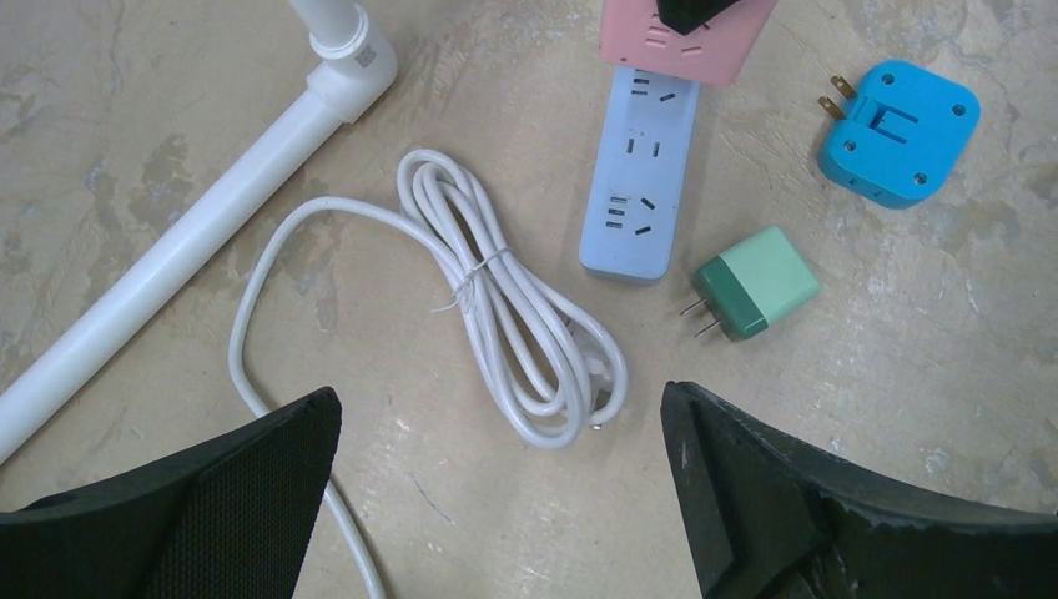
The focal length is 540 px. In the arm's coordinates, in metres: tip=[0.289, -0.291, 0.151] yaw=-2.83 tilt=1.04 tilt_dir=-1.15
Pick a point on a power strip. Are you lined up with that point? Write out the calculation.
Power strip: pixel (648, 125)
Where the gripper would land if lowered straight down: (556, 398)
Gap right in the picture ~ 0.045 m
Gap up in the picture ~ 0.135 m
Picture right, in the arm's axes = (cos(yaw), sin(yaw)) = (cos(-2.83), sin(-2.83)) = (-0.952, -0.307)
Picture up, in the arm's axes = (-sin(yaw), cos(yaw)) = (0.307, -0.952)
Move = gap right * picture right + gap up * picture up = 0.045 * (-0.952, -0.307) + 0.135 * (0.307, -0.952) = (-0.001, -0.142) m
Target = tip + move = (0.289, -0.291) + (-0.001, -0.142) = (0.288, -0.433) m
Length of the move = sqrt((-0.001)**2 + (-0.142)**2) = 0.142 m
Lined up (within 0.02 m)? 0.142 >= 0.02, so no
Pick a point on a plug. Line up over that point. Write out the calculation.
Plug: pixel (905, 125)
Where the gripper would land if lowered straight down: (556, 398)
Gap right in the picture ~ 0.171 m
Gap up in the picture ~ 0.133 m
Picture right, in the arm's axes = (cos(yaw), sin(yaw)) = (cos(-2.83), sin(-2.83)) = (-0.952, -0.307)
Picture up, in the arm's axes = (-sin(yaw), cos(yaw)) = (0.307, -0.952)
Move = gap right * picture right + gap up * picture up = 0.171 * (-0.952, -0.307) + 0.133 * (0.307, -0.952) = (-0.122, -0.179) m
Target = tip + move = (0.289, -0.291) + (-0.122, -0.179) = (0.167, -0.470) m
Length of the move = sqrt((-0.122)**2 + (-0.179)**2) = 0.217 m
Lined up already (within 0.02 m)? 0.217 >= 0.02, so no
